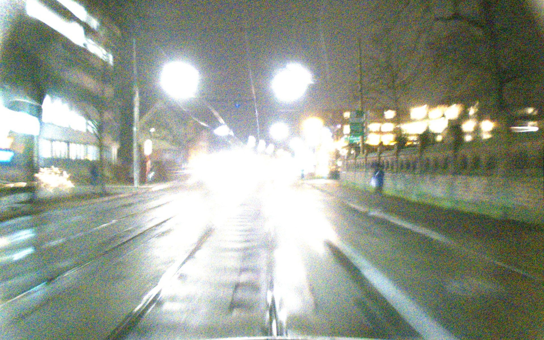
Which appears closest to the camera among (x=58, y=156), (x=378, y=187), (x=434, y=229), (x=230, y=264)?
(x=230, y=264)

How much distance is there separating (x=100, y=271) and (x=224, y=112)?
28827mm

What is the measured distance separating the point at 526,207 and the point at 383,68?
2230 cm

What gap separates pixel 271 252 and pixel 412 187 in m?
13.8

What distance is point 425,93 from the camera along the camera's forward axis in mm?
24360

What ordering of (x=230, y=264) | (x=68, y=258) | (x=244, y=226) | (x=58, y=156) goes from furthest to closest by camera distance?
(x=58, y=156) → (x=244, y=226) → (x=68, y=258) → (x=230, y=264)

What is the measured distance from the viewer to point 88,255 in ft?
26.6

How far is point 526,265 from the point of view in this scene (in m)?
7.63

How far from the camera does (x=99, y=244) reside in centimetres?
965

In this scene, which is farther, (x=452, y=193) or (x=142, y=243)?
(x=452, y=193)

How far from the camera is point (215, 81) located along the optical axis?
35235 millimetres

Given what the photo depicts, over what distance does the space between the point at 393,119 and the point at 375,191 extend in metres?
9.30

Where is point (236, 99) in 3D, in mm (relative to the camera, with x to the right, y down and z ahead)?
(-3084, -4928, 35179)

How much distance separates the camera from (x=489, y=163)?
13901 millimetres

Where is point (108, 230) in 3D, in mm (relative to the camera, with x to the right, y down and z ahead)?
(-4309, 1539, 11713)

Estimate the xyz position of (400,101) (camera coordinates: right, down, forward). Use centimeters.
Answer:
(840, -430, 3110)

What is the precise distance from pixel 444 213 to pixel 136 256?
34.6 feet

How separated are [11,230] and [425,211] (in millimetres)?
13015

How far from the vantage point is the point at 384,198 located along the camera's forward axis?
23.3 m

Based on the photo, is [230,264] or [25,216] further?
[25,216]

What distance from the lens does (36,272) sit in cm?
687

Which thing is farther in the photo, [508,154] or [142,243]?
[508,154]

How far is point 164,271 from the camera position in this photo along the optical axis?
274 inches
